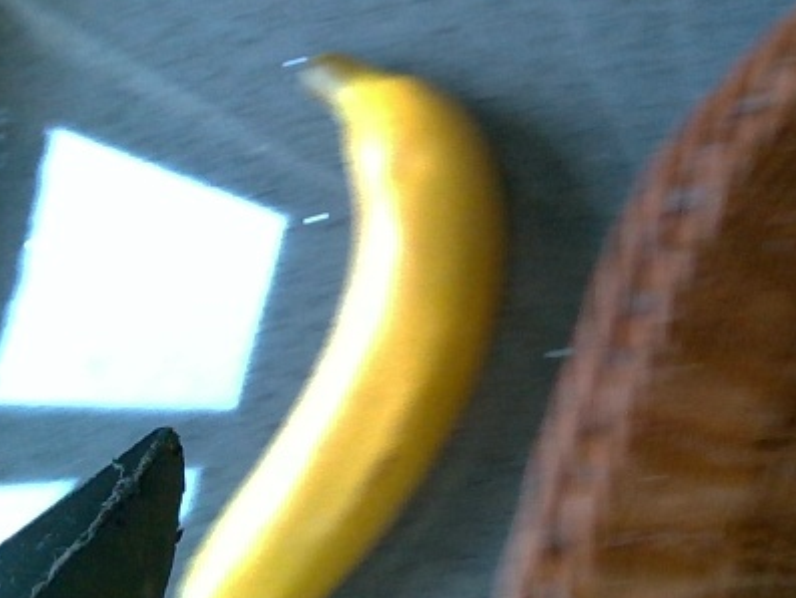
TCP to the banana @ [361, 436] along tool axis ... 8.5 cm.
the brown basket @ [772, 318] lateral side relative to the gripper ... Right.
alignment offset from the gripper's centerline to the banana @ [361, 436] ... 3.1 cm left, 7.2 cm down.
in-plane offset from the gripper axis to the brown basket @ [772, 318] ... 6.8 cm right, 3.2 cm down.
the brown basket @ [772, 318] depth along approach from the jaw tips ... 8.1 cm.
